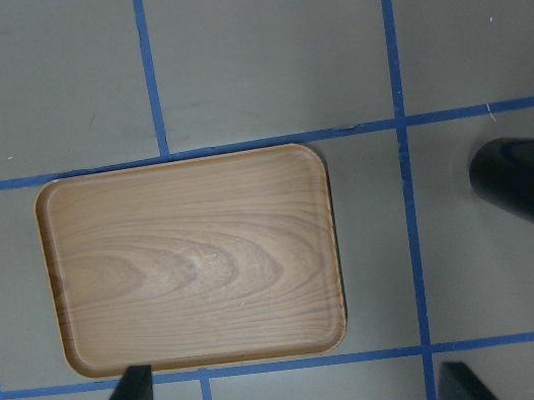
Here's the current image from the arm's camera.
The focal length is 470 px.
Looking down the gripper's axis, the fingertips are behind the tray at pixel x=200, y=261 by 13.3 in.
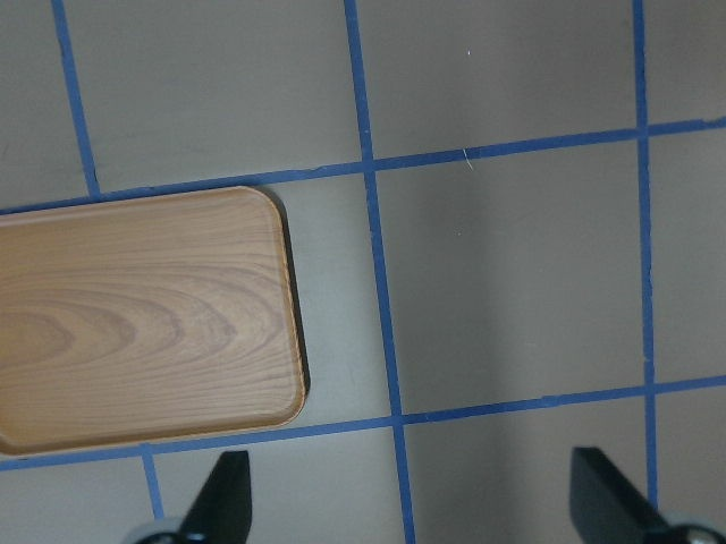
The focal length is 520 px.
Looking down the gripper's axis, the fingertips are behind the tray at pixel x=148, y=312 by 12.5 in.
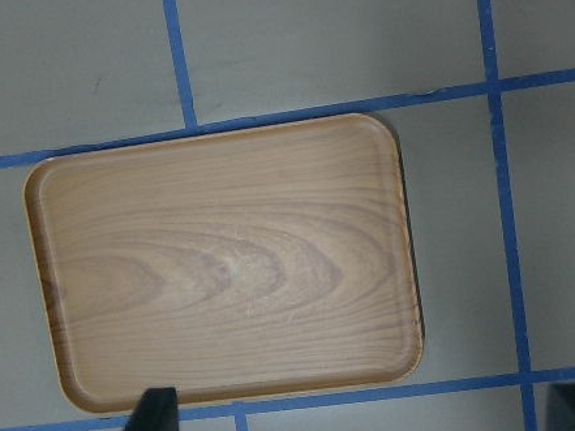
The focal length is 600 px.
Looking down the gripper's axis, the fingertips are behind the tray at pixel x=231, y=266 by 13.3 in.
